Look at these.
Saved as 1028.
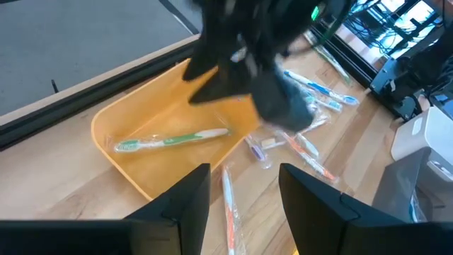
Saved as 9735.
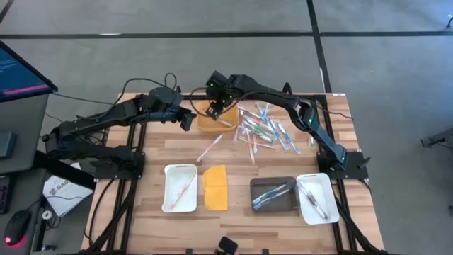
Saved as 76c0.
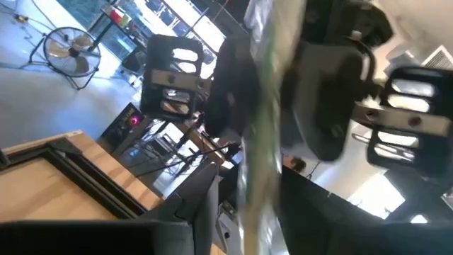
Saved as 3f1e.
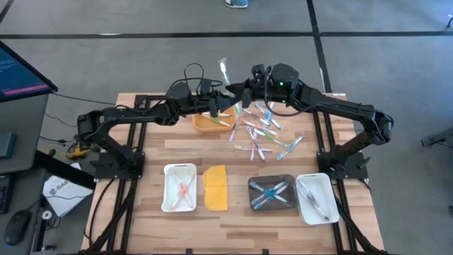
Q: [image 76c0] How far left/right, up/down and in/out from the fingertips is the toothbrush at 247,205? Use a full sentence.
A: Relative to the gripper's fingertips, the toothbrush at 247,205 is positioned 0.2 centimetres to the left, 0.4 centimetres down and 2.1 centimetres back.
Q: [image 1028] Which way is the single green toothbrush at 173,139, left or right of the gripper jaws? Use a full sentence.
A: Relative to my fingers, the single green toothbrush at 173,139 is on my left.
